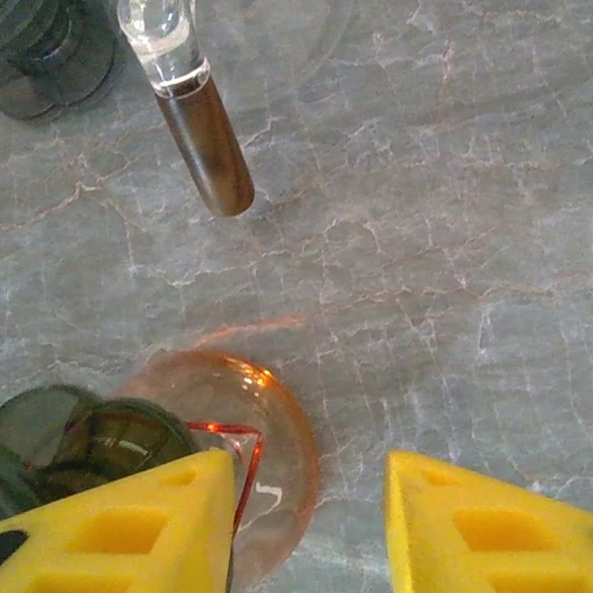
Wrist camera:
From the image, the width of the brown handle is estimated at 21 mm.
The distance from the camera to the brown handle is 179 mm.
